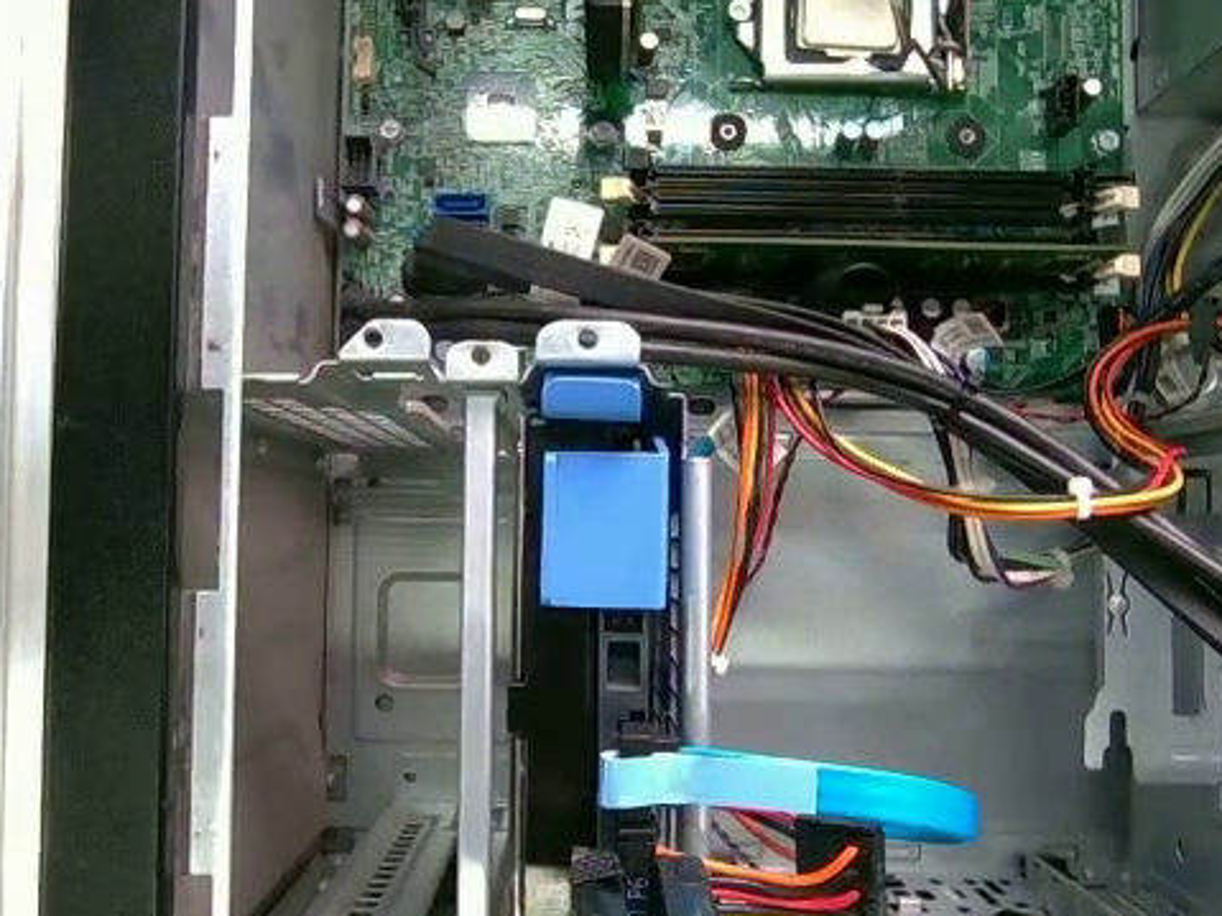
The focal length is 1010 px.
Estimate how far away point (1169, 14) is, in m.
0.308
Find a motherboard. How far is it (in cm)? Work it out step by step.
Location: (838, 90)
Edges: (345, 130), (1126, 130)
Size in the image = 1126 - 345 = 781 px
Real size ~ 24.7 cm
Depth = focal length * real size / size in the image = 1010 * 24.7 / 781 = 31.9 cm
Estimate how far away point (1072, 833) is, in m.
0.321
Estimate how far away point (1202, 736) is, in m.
0.265
